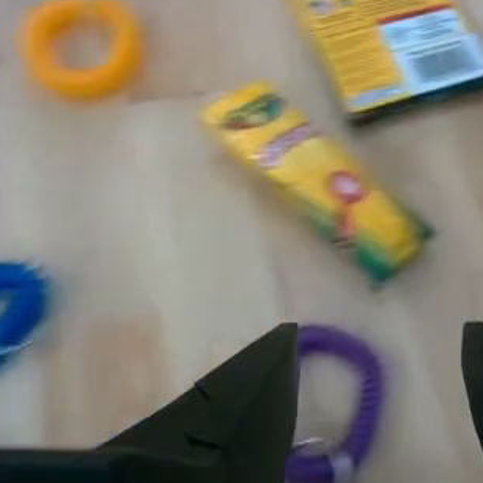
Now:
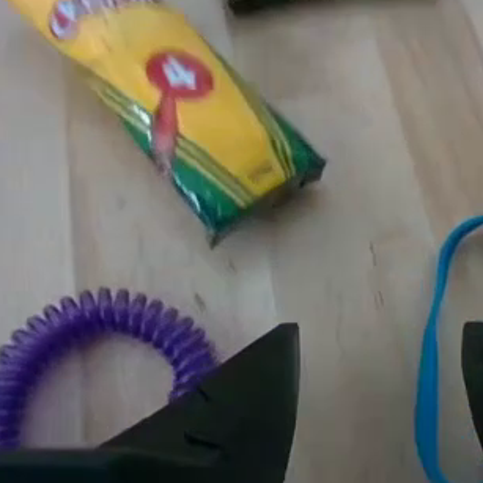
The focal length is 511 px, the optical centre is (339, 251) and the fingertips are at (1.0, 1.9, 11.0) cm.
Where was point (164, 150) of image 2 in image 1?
[345, 237]
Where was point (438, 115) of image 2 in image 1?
out of view
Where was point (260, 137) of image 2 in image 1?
[400, 222]
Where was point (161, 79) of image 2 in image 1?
[336, 192]
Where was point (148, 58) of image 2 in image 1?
[326, 179]
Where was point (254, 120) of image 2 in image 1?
[395, 211]
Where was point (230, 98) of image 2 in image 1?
[378, 198]
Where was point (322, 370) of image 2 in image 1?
[448, 371]
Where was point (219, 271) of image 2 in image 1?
[375, 309]
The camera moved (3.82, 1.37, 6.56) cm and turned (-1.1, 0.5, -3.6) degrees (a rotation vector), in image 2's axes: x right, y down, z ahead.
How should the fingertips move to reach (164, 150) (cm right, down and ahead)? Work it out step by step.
Same point in image 1: (345, 237)
Lens distortion: small
Corrected for the turn = (345, 237) rotated by (1.1, -0.5, 3.6) degrees = (342, 227)
Shift in x = 342 − 164 = 178 px
Pixels from centre = 342 − 339 = 3 px
Depth = (focal length × move right − pixels from centre × move ahead) ÷ shift = (511 × 3.82 − 3 × 6.56) ÷ 178 = (1952.02 − 19.68) ÷ 178 = 1932.34 ÷ 178 = 10.9 cm
Right of the camera = (x − centre x) × depth ÷ focal length = (164 − 339) × 10.9 ÷ 511 = -3.7 cm
Down from the camera = (y − centre y) × depth ÷ focal length = (150 − 251) × 10.9 ÷ 511 = -2.2 cm
Offset = (right, down, depth) − fingertips = (-3.7, -2.2, 10.9) − (1.0, 1.9, 11.0) = (-4.7, -4.1, -0.1) cm
Between the fingers? no
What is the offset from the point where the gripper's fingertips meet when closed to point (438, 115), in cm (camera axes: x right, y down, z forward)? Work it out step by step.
Same point in image 1: out of view, so can't triangulate
Estimated depth ≈ 14.8 cm
Right of the camera = (x − centre x) × depth ÷ focal length = (438 − 339) × 14.8 ÷ 511 = 2.9 cm
Down from the camera = (y − centre y) × depth ÷ focal length = (115 − 251) × 14.8 ÷ 511 = -3.9 cm
Offset = (right, down, depth) − fingertips = (2.9, -3.9, 14.8) − (1.0, 1.9, 11.0) = (1.9, -5.8, 3.8) cm
Between the fingers? no
